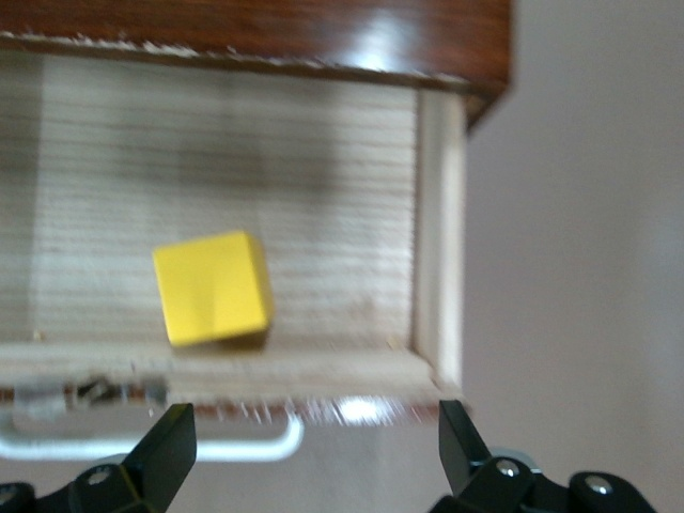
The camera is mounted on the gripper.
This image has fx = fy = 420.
> Nearer to camera: pixel column 144, row 152, or pixel column 66, row 454?
A: pixel column 66, row 454 B: pixel column 144, row 152
A
> Tell me if the white handle at column 247, row 450 is nearer to the camera than 12 centimeters.
A: No B: Yes
A
> is pixel column 519, row 328 closer than 54 centimeters to the camera
A: Yes B: No
A
> 40 centimeters: is pixel column 398, row 190 farther than that from the camera?
A: No B: Yes
A
